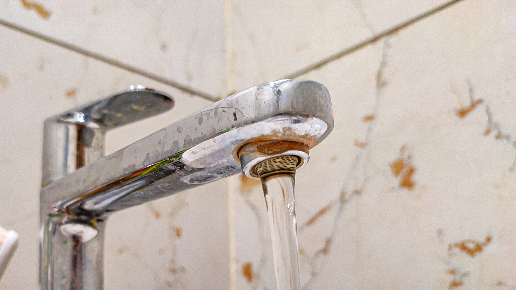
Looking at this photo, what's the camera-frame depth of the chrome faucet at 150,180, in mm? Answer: 295
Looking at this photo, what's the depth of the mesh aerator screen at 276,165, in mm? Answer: 260
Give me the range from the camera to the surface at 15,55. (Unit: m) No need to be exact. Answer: 0.44
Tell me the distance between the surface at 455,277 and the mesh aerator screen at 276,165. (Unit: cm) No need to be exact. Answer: 21
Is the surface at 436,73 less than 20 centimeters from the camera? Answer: No
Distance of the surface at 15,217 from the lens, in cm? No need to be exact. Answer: 43
